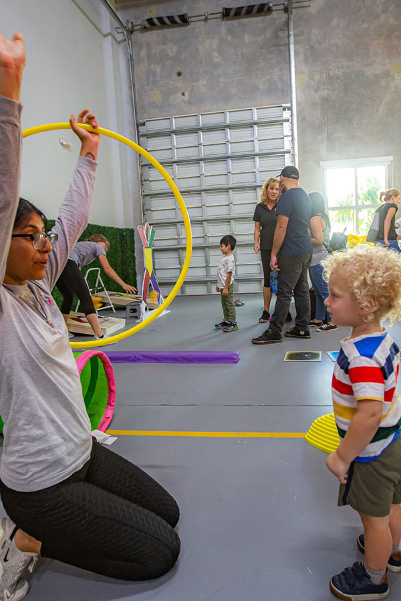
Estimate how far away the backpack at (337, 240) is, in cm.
570.3
